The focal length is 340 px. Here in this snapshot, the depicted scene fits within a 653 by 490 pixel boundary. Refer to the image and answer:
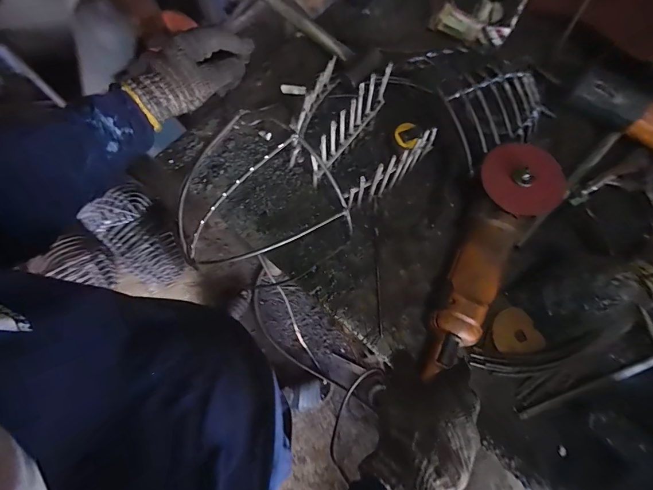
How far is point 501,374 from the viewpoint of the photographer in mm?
442

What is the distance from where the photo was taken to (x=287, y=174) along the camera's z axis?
0.499 metres

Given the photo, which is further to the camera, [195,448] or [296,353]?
[296,353]

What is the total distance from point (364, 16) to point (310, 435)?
123.1cm

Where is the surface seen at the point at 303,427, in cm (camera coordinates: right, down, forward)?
(-8.0, 64.4, 120.5)

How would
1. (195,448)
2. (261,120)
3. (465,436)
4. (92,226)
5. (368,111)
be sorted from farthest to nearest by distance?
(92,226) > (261,120) > (368,111) > (465,436) > (195,448)

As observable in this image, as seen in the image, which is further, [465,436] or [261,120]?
[261,120]

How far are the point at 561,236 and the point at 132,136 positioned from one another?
0.595 meters

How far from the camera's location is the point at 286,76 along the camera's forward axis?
545mm

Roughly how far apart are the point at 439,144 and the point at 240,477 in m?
0.497

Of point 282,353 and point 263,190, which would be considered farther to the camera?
point 282,353

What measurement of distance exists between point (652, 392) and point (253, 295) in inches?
43.93

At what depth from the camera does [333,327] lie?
51.43 inches

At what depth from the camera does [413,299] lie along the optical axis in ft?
1.546

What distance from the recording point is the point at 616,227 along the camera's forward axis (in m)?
0.500

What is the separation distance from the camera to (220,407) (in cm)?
31.2

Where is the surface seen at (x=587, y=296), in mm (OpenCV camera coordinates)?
(292, 58, 383)

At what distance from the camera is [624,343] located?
46.4 centimetres

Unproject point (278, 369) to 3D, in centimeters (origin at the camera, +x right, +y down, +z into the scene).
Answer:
(-17.6, 45.9, 125.8)

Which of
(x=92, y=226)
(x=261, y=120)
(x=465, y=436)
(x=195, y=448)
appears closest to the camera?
(x=195, y=448)

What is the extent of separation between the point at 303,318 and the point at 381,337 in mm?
889

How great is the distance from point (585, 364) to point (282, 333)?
3.272 ft

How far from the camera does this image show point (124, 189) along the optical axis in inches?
46.62
